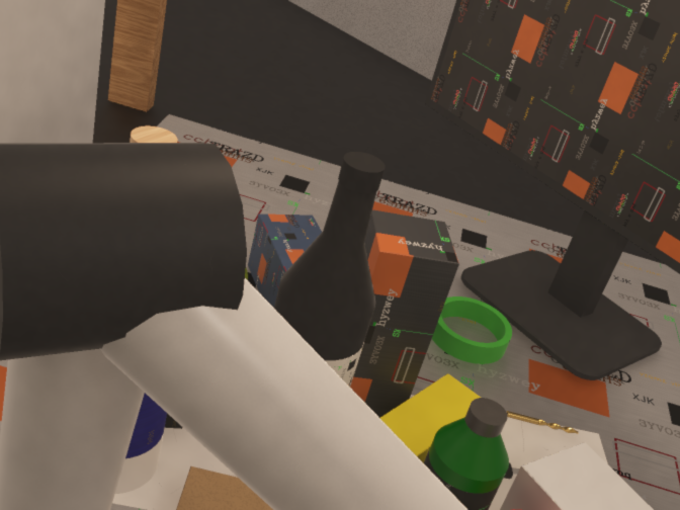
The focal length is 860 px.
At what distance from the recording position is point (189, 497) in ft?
2.198

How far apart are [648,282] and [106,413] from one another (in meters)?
1.037

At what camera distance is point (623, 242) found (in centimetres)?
101.2

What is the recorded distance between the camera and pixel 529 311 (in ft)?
3.428

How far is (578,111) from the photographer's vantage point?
3.271ft

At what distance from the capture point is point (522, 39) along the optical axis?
1.038m

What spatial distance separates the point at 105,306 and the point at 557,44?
866 mm

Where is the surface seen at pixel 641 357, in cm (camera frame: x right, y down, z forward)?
(35.7, 12.2, 102.3)

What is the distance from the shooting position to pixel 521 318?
40.45 inches

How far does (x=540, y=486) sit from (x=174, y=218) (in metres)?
0.555

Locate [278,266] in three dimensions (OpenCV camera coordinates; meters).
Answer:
(-0.064, 0.012, 0.903)

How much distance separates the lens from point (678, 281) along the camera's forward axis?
122.0cm

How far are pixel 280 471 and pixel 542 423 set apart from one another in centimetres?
65.7

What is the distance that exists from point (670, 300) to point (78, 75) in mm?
877

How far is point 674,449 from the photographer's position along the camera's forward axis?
0.904 meters

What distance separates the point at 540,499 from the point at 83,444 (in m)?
0.507

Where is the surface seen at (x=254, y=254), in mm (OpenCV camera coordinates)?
(-97, -1, 979)

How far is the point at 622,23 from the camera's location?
0.934 m
